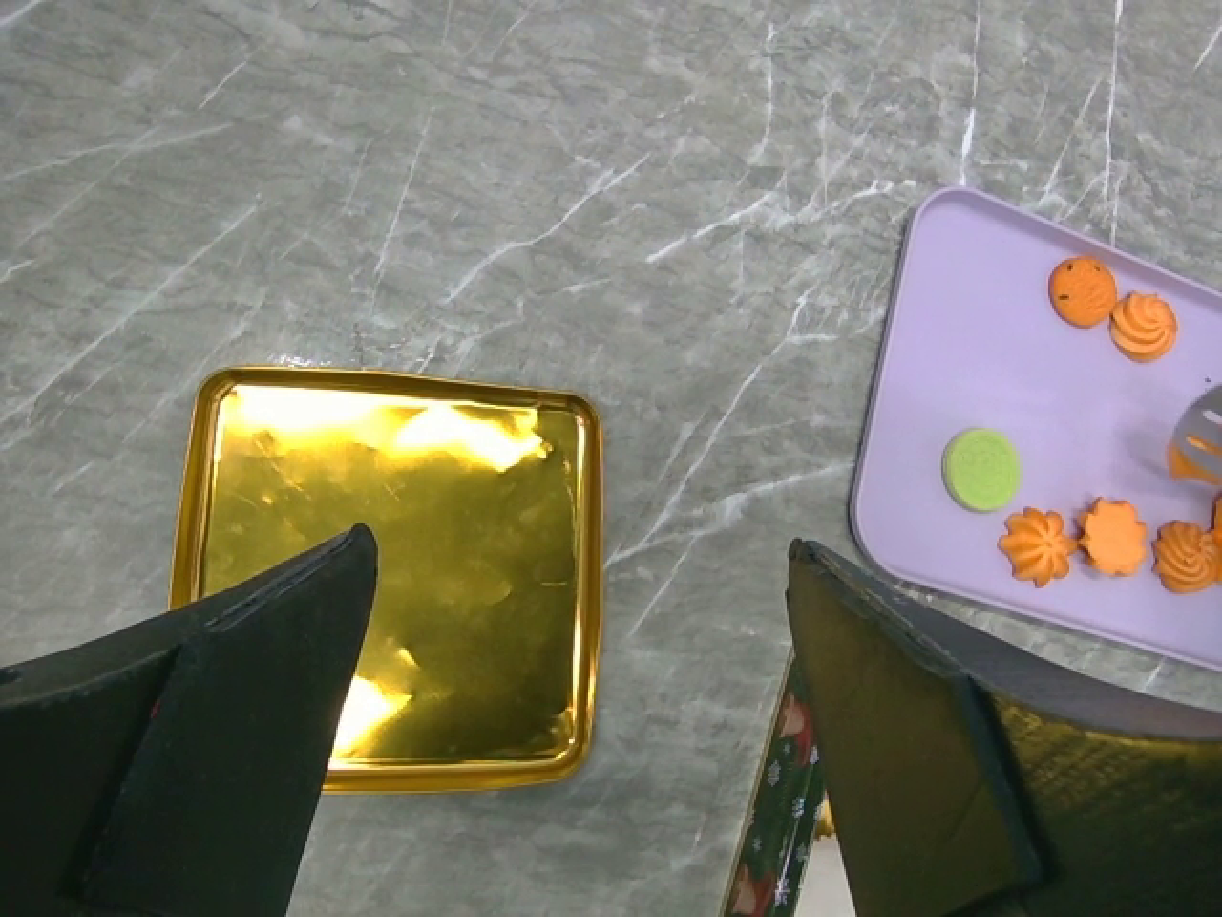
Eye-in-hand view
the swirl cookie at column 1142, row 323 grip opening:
0.040 m
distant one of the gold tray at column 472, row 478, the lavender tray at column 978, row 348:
the lavender tray
